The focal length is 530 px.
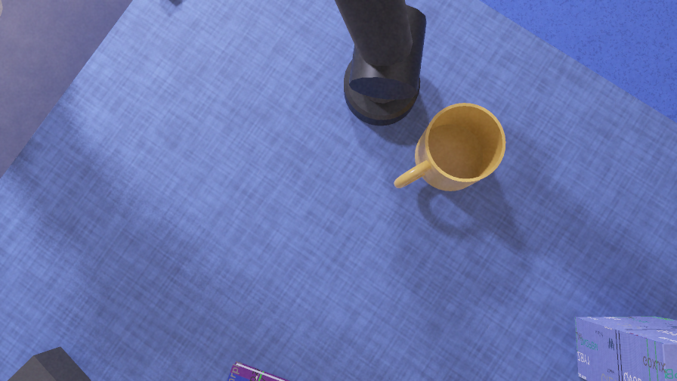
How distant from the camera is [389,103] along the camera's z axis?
0.568 metres

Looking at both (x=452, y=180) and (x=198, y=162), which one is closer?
(x=452, y=180)

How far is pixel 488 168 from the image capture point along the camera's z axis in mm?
537

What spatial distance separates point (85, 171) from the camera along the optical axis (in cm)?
60.2

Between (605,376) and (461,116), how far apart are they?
0.944 ft

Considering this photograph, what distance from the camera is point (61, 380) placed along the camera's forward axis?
0.535 meters

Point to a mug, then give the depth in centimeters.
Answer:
[457,148], 59.3 centimeters

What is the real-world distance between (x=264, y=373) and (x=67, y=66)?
65.7 cm

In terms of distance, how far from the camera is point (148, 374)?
576 millimetres

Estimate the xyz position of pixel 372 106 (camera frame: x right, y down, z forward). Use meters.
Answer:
(0.036, -0.089, 0.568)

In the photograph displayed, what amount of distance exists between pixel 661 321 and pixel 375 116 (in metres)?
0.353

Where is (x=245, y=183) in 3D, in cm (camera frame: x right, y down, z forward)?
(-10.4, -0.8, 59.7)

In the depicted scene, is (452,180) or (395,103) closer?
(452,180)

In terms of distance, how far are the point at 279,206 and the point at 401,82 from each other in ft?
0.688

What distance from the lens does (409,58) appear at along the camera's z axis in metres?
0.463

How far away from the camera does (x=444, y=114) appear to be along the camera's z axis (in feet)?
1.766

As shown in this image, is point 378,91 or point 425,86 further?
point 425,86

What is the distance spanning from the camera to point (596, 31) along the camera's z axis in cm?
133.8
